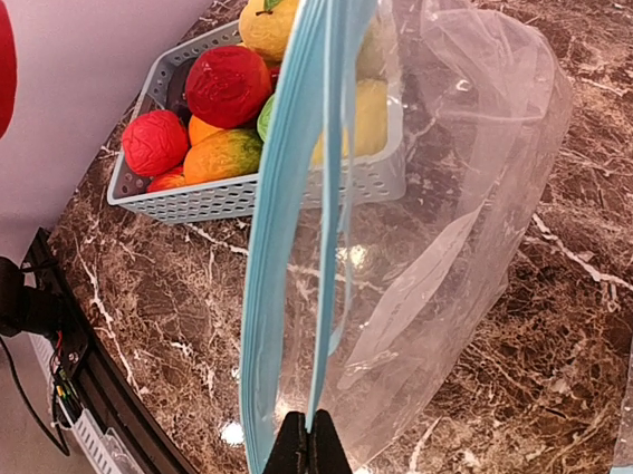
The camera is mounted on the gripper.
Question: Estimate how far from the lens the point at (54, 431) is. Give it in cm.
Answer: I'd estimate 39cm.

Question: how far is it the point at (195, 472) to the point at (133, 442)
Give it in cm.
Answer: The distance is about 9cm.

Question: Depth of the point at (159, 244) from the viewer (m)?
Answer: 0.41m.

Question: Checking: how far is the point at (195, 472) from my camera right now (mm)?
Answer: Close to 299mm.

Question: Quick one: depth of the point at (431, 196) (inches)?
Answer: I'd say 11in.

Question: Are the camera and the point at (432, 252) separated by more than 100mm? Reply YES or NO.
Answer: YES

